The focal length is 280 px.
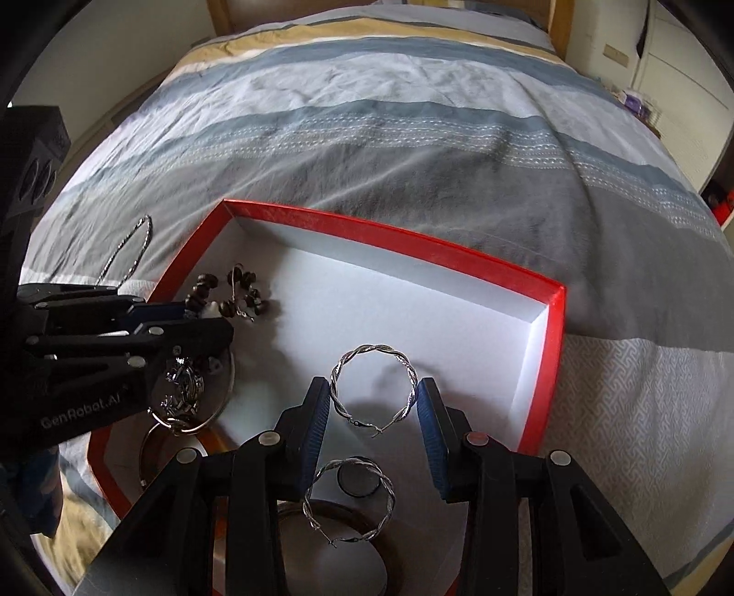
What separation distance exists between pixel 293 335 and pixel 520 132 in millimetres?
277

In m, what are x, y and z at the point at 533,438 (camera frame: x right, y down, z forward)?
(0.057, 0.045, 0.082)

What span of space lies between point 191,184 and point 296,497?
11.48 inches

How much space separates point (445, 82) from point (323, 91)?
0.561 ft

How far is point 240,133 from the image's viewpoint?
0.262 meters

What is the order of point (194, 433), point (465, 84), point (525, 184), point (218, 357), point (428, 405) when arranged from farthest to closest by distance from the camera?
1. point (465, 84)
2. point (525, 184)
3. point (218, 357)
4. point (194, 433)
5. point (428, 405)

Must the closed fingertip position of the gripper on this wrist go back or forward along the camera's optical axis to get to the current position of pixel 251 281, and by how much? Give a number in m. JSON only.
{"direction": "forward", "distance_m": 0.030}

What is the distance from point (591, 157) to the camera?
0.672 feet

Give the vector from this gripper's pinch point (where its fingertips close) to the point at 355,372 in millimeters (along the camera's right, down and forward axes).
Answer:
(-10, -8, 3)

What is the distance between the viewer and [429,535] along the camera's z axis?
0.313 ft

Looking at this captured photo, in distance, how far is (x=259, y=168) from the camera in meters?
0.217

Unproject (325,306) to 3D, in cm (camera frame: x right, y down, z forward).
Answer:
(-2.6, -0.4, 14.9)

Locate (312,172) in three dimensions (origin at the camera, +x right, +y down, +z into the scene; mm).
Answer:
(-49, -111, 201)

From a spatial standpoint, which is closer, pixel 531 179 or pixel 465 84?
pixel 531 179

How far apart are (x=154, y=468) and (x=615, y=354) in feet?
0.918

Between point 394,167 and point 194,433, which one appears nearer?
point 194,433

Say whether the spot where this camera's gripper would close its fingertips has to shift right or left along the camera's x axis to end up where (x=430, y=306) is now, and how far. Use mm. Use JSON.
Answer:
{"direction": "right", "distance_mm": 27}

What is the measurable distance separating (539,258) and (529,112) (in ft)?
0.807

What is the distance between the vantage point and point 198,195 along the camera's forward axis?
0.695 ft

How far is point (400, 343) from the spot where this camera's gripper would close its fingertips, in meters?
0.026

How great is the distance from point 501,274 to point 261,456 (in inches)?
4.45

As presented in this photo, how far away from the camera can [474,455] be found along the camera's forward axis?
7.0cm

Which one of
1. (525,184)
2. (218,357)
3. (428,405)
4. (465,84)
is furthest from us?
(465,84)

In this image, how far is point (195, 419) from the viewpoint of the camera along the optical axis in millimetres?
126

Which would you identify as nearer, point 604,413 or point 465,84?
point 604,413

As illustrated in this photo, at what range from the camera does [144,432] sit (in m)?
0.120

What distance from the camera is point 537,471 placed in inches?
2.54
